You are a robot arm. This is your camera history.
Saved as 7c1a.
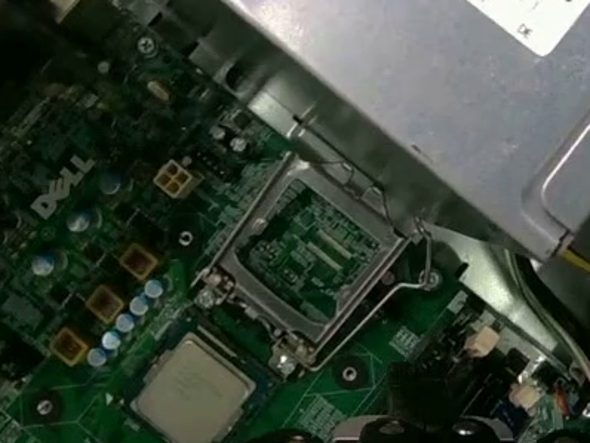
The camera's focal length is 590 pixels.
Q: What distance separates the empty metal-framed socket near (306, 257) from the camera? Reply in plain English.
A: Measured from the camera, the empty metal-framed socket near (306, 257) is 20.9 centimetres away.
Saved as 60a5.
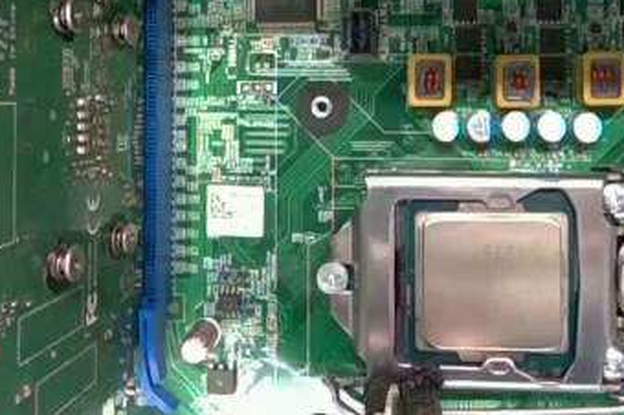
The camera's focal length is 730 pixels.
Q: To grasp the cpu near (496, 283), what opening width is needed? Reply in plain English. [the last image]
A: The cpu near (496, 283) is approximately 3.2 centimetres in width.
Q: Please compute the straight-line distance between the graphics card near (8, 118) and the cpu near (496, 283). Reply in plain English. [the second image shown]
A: The direct distance between the graphics card near (8, 118) and the cpu near (496, 283) works out to 10.1 centimetres.
